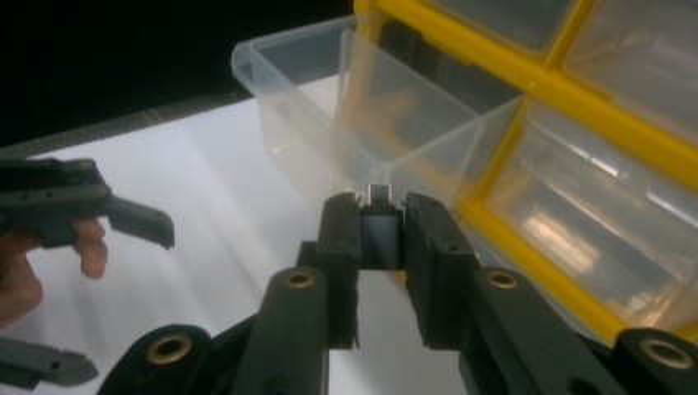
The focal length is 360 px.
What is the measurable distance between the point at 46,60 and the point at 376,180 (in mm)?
1298

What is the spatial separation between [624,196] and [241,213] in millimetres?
311

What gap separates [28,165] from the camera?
19.2 cm

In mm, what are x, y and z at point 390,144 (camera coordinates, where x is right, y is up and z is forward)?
(28, 35, 234)

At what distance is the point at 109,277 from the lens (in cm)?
30.2

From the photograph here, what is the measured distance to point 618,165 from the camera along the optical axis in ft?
0.529

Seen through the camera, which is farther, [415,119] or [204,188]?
[204,188]

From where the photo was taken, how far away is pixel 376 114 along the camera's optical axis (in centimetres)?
23.6

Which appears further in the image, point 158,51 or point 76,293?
point 158,51

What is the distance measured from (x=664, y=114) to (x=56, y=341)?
39.1 centimetres

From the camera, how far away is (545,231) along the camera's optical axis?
212 millimetres

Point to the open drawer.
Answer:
[330, 107]

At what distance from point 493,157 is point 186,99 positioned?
1.364 metres

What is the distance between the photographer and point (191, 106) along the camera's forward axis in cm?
134.7

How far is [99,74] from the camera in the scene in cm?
111.8

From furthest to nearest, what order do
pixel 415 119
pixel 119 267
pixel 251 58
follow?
1. pixel 119 267
2. pixel 415 119
3. pixel 251 58

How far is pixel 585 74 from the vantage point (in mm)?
161

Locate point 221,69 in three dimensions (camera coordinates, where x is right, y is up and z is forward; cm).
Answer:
(-47.3, 47.5, 132.9)
